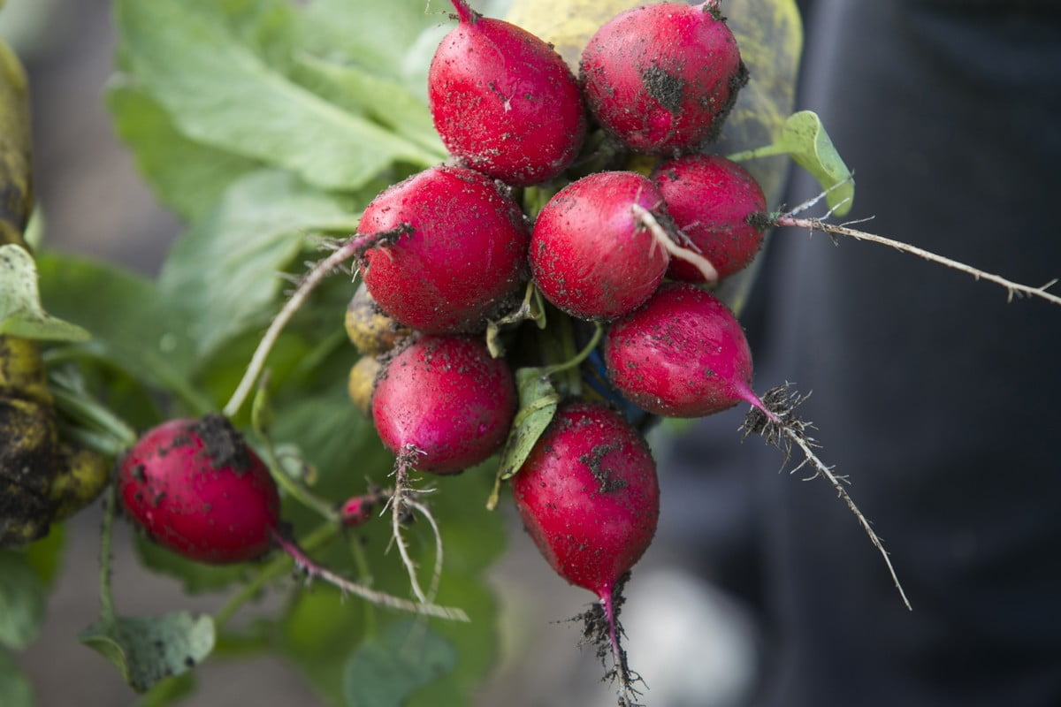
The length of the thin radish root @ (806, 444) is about 1.8 in.
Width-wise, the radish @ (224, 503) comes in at 1.0 in.
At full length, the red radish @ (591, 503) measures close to 2.1 in.
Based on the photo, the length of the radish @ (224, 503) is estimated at 3.0 in.
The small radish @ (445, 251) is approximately 1.2 in in width.
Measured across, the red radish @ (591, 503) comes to 1.0 in.
